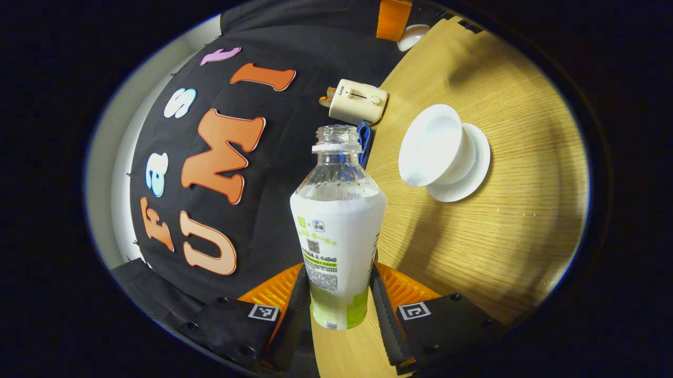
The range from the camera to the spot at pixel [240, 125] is 50 centimetres.
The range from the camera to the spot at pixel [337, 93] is 40 centimetres.
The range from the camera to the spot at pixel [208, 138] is 48 centimetres.
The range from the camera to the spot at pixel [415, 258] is 16 centimetres.
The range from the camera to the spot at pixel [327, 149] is 10 centimetres.
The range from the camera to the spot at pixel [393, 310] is 7 centimetres.
